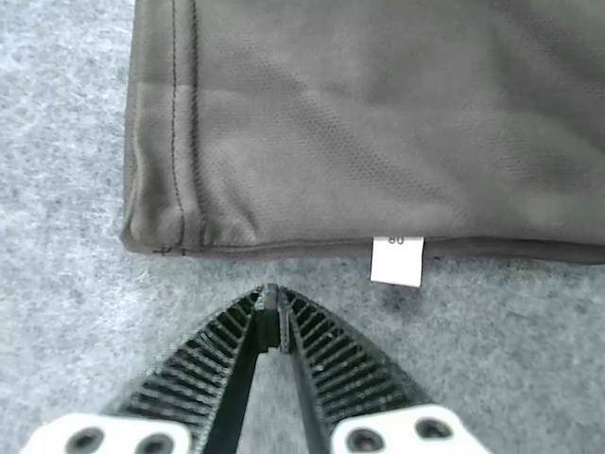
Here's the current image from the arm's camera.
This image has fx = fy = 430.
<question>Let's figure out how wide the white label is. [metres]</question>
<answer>0.014 m</answer>
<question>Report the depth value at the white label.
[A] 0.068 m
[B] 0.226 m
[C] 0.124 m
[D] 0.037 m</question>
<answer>C</answer>
